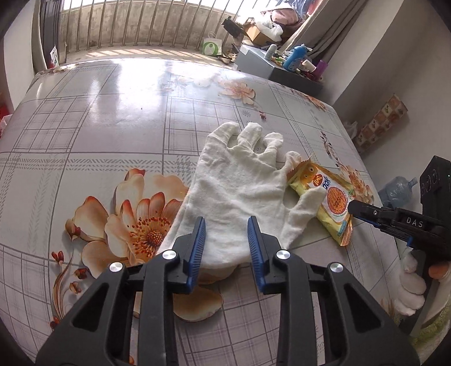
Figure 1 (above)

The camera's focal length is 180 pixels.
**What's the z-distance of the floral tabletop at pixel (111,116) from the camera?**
15.8cm.

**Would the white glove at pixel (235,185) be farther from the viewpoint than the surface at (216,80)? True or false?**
False.

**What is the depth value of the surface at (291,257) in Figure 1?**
7.6cm.

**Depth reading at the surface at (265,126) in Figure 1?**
23.8cm.

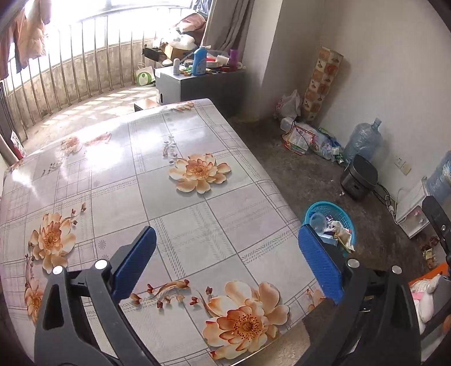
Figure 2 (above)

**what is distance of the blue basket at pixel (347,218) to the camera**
62.3cm.

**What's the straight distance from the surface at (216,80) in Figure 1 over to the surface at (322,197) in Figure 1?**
24.1cm.

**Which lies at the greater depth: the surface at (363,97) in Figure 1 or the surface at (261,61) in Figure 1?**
The surface at (363,97) in Figure 1.

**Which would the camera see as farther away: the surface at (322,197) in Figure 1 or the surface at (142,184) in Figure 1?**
The surface at (322,197) in Figure 1.

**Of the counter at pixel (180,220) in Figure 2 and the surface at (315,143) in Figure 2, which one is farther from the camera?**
The surface at (315,143) in Figure 2.

